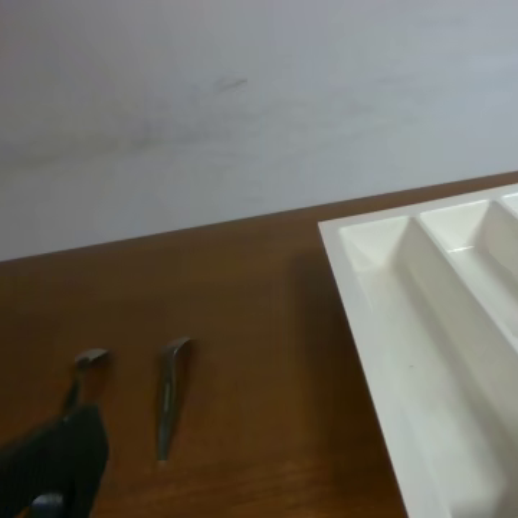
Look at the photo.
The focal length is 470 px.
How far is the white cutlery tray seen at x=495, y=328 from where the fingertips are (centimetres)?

22.6

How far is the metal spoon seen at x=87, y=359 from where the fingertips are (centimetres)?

36.8

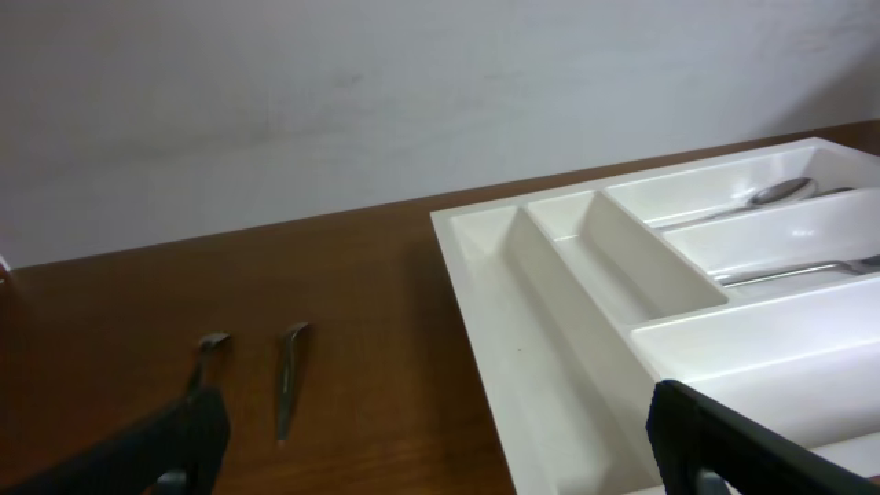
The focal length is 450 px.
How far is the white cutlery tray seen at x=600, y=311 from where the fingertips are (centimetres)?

22.6

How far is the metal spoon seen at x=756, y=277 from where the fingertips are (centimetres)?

38.8

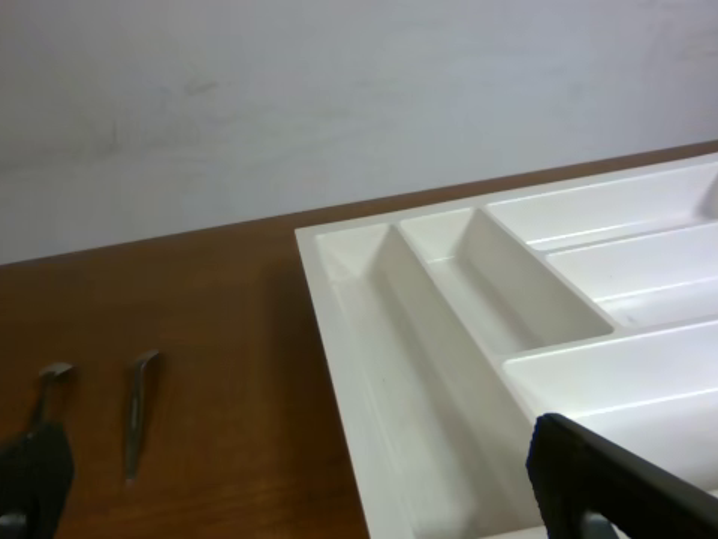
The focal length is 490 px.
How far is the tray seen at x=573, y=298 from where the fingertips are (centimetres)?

28.6

